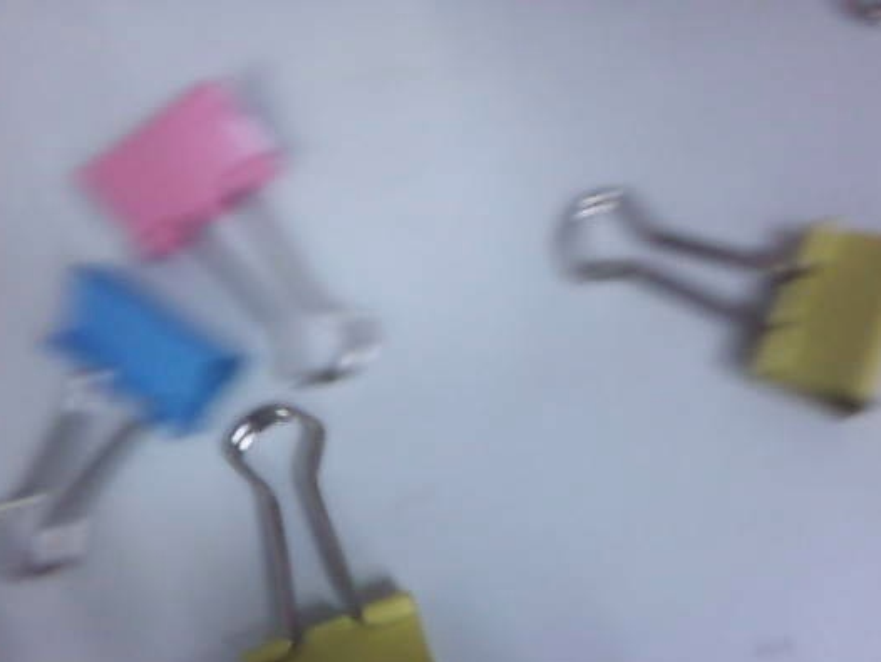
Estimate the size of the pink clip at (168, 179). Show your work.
Physical size ≈ 2.7 cm
Opposite edges: (118, 217), (250, 119)
Apparent size = √((250 - 118)² + (217 - 119)²) = 164 px
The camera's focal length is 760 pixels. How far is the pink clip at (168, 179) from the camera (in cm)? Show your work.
Distance from the camera = focal length × physical size / apparent size = 760 × 2.7 / 164 = 12.5 cm
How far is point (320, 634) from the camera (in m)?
0.109
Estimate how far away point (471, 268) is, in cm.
12.1
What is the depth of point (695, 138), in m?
0.122
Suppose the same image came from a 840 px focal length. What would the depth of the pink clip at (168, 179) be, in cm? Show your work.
Distance from the camera = focal length × physical size / apparent size = 840 × 2.7 / 164 = 13.8 cm
